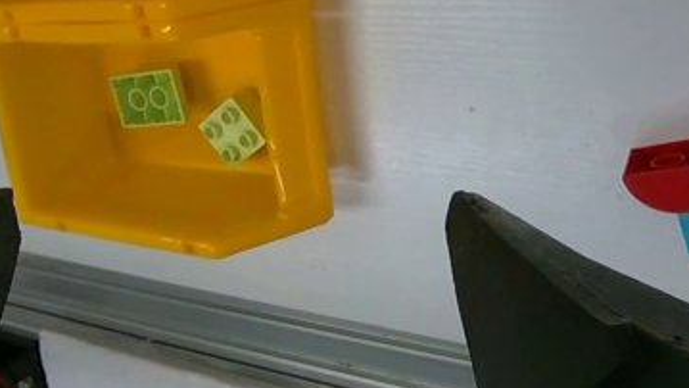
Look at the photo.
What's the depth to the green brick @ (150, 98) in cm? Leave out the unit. 43.3
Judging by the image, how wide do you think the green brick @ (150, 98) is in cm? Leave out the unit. 3.0
